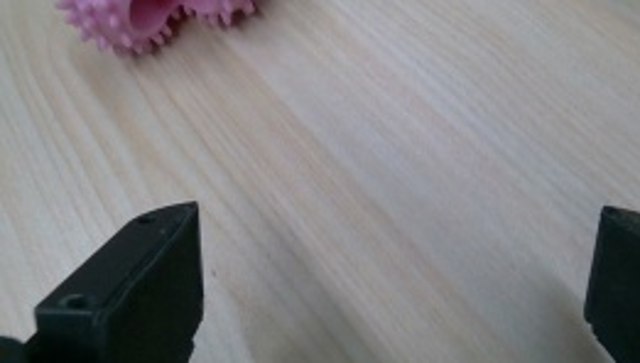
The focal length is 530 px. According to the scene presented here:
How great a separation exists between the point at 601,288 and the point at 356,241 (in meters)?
0.056

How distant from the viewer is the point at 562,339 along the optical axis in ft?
0.353

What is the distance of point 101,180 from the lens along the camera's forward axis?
5.79 inches

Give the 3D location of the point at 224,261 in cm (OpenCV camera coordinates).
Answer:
(-2.3, 1.9, 13.0)

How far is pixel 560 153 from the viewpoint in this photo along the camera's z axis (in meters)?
0.125

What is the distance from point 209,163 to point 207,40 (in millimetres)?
42

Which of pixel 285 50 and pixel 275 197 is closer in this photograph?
pixel 275 197

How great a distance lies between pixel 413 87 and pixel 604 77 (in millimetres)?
48

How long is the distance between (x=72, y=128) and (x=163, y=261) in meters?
0.097

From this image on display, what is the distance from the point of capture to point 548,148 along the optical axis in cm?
12.6

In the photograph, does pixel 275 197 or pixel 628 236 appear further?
pixel 275 197

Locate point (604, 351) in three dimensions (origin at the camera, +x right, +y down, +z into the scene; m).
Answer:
(0.058, 0.035, 0.105)

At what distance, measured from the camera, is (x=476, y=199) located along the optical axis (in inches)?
4.89

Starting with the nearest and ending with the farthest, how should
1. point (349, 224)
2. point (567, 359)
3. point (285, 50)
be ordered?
point (567, 359)
point (349, 224)
point (285, 50)

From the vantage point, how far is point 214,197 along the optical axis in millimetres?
138

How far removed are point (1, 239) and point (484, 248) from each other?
0.410 ft

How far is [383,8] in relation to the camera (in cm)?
15.5

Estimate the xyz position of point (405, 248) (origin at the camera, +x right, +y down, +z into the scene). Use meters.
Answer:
(0.020, 0.016, 0.123)

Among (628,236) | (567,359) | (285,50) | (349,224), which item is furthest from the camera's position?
(285,50)

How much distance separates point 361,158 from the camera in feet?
0.443

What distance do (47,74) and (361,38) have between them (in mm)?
98

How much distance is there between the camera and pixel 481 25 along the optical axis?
0.145m
